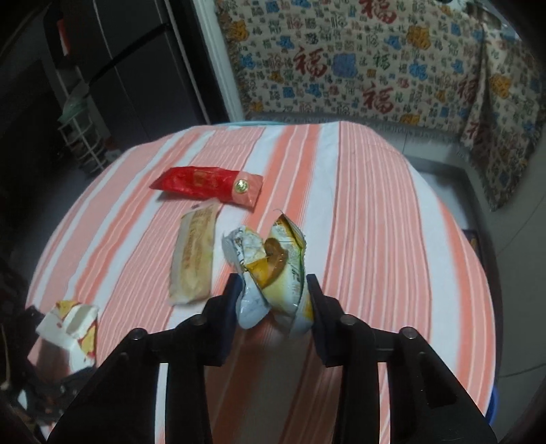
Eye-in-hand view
Input: Camera-to-point x=233, y=385 range in m? Round it.
Output: 0.10 m
Input: Does the gap between the lens and point x=362, y=203 exceed 0.2 m?
Output: no
Input: What is the Euclidean distance between point x=362, y=203 and point x=311, y=68 in m? Round it.
Output: 0.68 m
Input: What's the z-distance of point x=375, y=325 from the camera in m? Round it.
Output: 0.11 m
